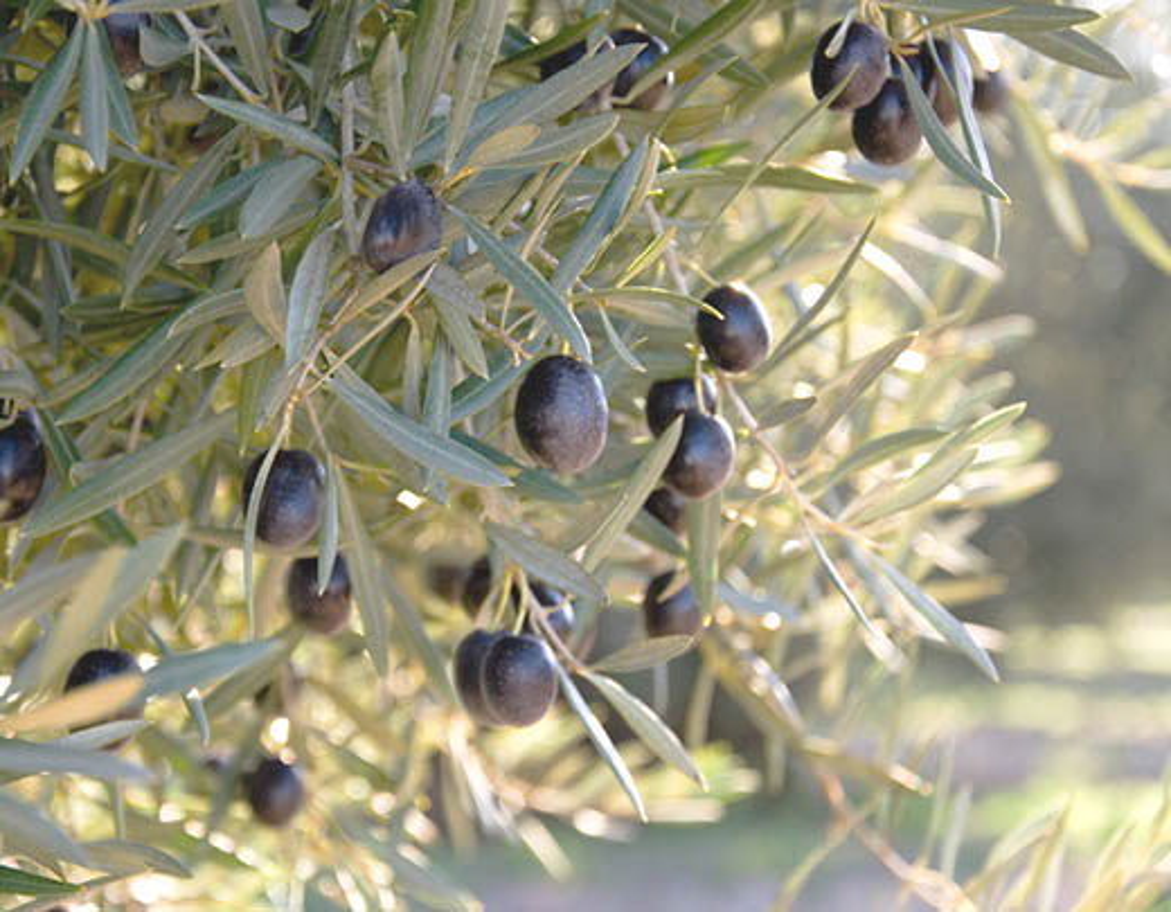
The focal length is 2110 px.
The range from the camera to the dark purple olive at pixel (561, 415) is 42 cm.
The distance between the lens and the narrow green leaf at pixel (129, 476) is 42 cm.
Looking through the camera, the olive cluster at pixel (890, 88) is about 46 cm away.
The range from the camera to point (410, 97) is 40 cm.
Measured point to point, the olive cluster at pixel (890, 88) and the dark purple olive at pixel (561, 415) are 11 cm apart.
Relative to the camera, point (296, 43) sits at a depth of 45 cm.
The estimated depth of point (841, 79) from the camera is 44 cm.
